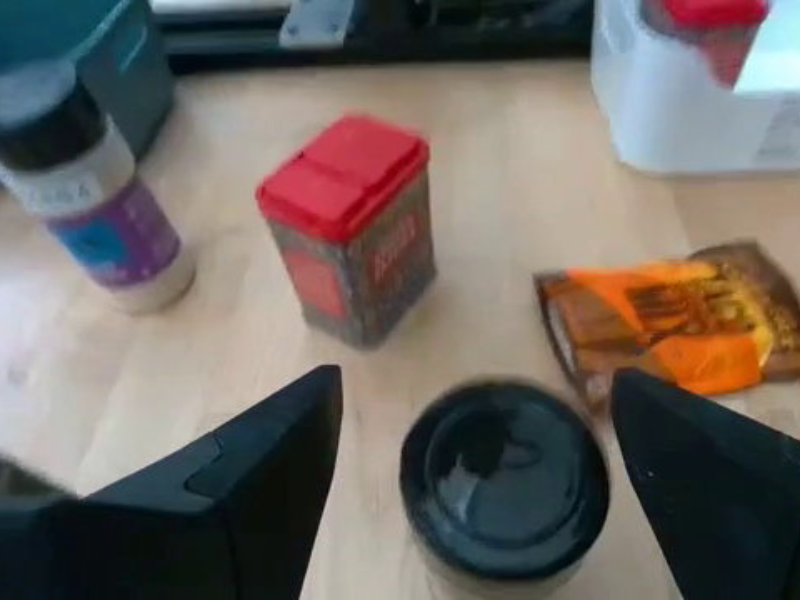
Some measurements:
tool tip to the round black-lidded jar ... 0.02 meters
